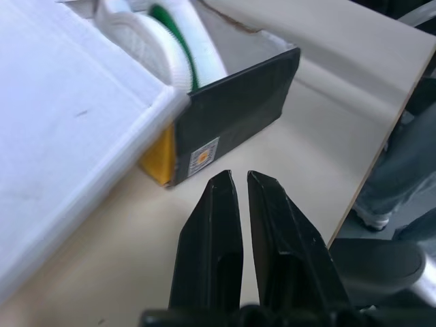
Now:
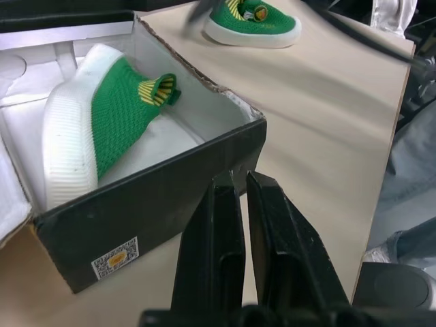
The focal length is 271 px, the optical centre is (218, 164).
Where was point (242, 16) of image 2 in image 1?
out of view
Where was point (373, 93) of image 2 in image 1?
[386, 76]
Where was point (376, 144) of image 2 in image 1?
[380, 119]
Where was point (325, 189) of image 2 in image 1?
[322, 148]
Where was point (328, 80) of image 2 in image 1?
[342, 60]
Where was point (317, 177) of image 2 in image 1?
[315, 138]
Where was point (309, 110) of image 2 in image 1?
[318, 83]
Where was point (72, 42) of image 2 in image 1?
out of view
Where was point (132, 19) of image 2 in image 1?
out of view
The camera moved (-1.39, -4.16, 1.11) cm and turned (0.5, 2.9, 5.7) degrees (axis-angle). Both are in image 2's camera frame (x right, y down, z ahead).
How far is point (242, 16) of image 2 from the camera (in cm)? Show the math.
In image 1: out of view, so can't triangulate
Depth: about 40.7 cm
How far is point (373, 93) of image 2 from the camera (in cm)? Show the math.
In image 1: (386, 76)
Lens distortion: small
Corrected for the turn = (386, 76) rotated by (-0.5, -2.9, -5.7) degrees = (358, 66)
Shift in y = 66 - 93 = -27 px
Pixels from centre = 66 - 164 = -98 px
Depth = (focal length * move down - pixels from centre * move ahead) / shift = (271 * (-4.16) - (-98) * 1.11) / (-27) = (-1127.36 - (-108.78)) / (-27) = -1018.58 / (-27) = 37.7 cm
